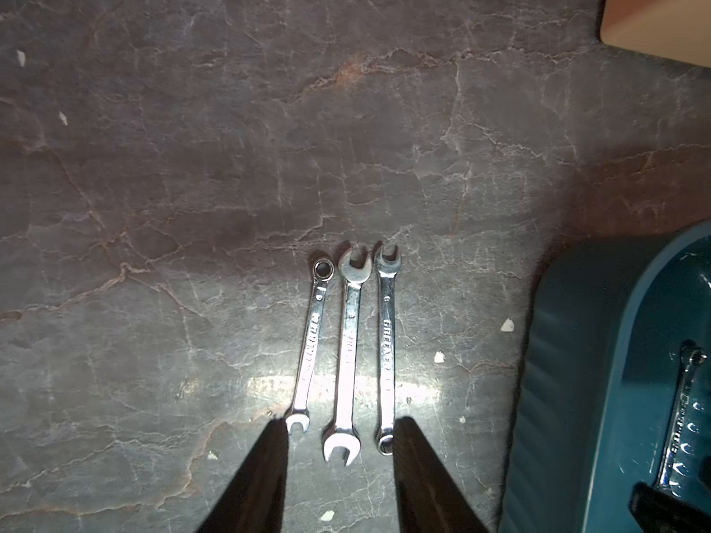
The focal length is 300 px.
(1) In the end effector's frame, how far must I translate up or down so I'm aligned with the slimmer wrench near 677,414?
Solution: It's 4.0 inches down in the gripper's frame.
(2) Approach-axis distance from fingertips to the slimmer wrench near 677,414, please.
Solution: Approx. 3.3 inches.
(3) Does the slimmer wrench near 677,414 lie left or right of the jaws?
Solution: From what I can see, right.
